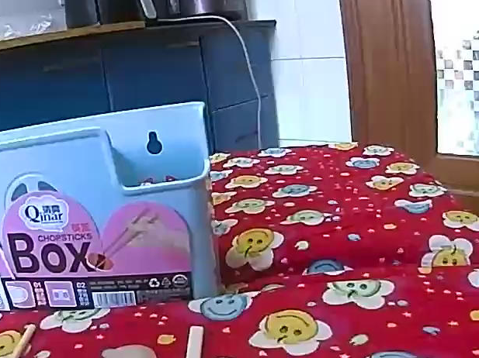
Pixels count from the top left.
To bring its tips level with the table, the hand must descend 5.6 cm.
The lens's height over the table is 13.6 cm.
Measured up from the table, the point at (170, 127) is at 8.9 cm.
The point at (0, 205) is 6.8 cm above the table.
